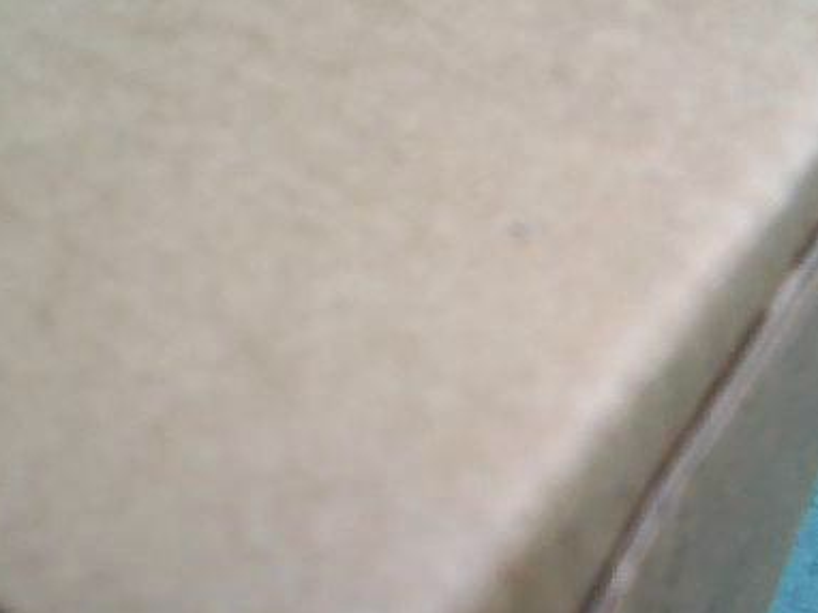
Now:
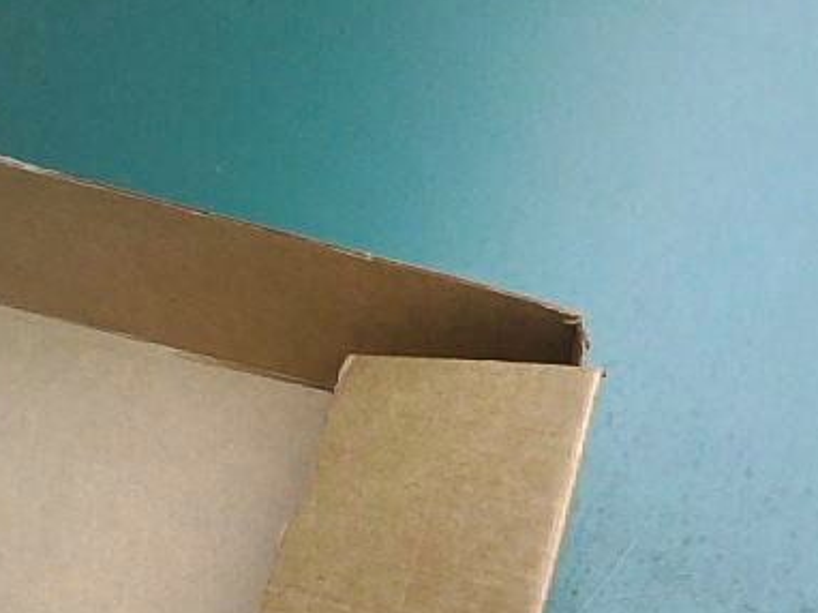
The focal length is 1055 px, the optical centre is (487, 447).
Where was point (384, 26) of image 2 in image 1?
out of view
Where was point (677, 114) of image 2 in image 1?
out of view
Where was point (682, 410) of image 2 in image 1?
out of view
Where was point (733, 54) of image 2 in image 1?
out of view
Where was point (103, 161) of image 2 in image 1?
out of view
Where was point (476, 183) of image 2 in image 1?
out of view
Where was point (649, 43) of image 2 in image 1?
out of view
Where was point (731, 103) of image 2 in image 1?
out of view
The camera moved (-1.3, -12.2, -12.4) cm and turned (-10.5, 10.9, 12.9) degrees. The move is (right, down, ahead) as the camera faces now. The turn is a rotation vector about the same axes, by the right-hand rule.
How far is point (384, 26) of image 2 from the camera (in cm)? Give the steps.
Match in image 1: out of view, so can't triangulate
Depth ≈ 47.0 cm
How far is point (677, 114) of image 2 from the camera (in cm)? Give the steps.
Match in image 1: out of view, so can't triangulate
Depth ≈ 45.8 cm
